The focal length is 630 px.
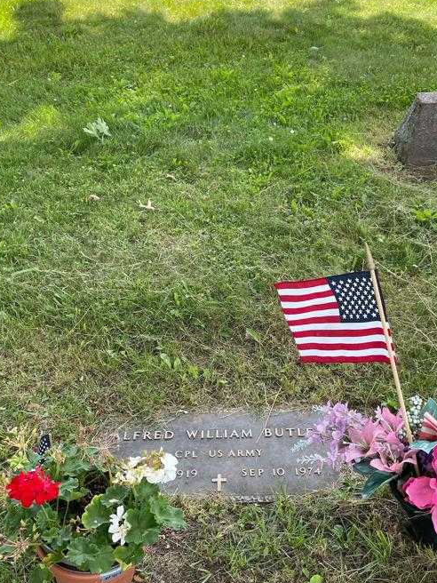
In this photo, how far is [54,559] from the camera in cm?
217

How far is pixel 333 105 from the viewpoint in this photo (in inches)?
226

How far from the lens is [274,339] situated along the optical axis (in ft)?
11.7

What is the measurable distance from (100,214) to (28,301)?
956mm

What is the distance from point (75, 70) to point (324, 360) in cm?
515

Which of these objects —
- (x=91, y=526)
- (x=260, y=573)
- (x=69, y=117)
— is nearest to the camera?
(x=91, y=526)

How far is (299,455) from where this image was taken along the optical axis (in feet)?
9.78

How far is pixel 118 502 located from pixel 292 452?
1071mm

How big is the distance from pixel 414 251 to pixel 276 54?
3628mm

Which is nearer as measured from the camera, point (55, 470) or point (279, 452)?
point (55, 470)

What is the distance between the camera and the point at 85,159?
510cm

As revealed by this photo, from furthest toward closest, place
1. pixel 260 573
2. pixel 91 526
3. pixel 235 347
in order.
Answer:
pixel 235 347 → pixel 260 573 → pixel 91 526

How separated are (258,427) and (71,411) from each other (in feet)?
3.08

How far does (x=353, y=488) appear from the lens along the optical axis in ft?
9.29

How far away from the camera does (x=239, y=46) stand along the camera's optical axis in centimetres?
701

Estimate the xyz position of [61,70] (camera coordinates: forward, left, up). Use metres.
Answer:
(6.57, 1.63, 2.30)

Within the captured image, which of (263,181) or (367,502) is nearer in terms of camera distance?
(367,502)

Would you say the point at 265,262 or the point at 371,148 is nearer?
the point at 265,262

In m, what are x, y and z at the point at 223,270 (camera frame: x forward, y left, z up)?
(4.00, -0.03, 0.13)

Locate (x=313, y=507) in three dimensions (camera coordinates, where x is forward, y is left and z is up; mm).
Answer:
(2763, -419, -944)

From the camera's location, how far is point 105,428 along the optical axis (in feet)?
10.3

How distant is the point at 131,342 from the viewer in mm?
3602

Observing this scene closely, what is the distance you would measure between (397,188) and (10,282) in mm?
2791
